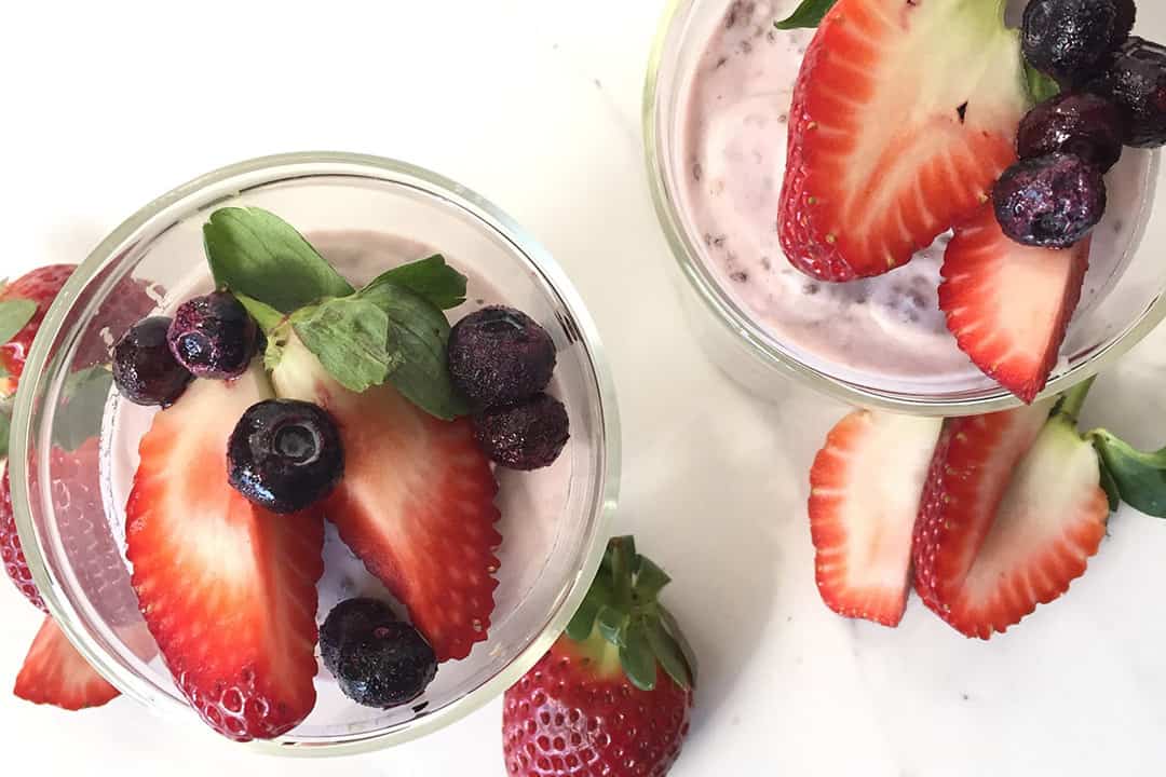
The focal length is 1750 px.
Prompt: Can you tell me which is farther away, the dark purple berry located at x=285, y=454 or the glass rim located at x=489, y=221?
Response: The glass rim

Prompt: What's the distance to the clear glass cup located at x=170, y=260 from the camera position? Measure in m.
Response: 0.251m

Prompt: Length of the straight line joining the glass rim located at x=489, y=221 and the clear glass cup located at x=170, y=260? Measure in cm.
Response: 4.6cm

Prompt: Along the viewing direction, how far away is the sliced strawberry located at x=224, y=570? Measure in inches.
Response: 9.0in

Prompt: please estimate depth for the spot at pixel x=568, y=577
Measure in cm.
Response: 24.9cm

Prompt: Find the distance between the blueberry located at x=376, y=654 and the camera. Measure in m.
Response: 0.226m

